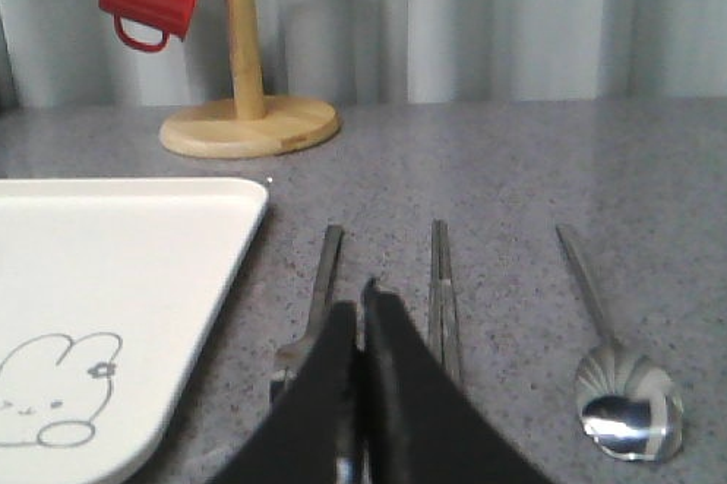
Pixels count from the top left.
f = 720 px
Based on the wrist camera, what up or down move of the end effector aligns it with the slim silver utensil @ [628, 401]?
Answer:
down by 10.1 centimetres
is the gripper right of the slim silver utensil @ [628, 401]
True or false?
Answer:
false
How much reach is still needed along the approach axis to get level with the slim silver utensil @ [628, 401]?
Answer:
11.3 centimetres
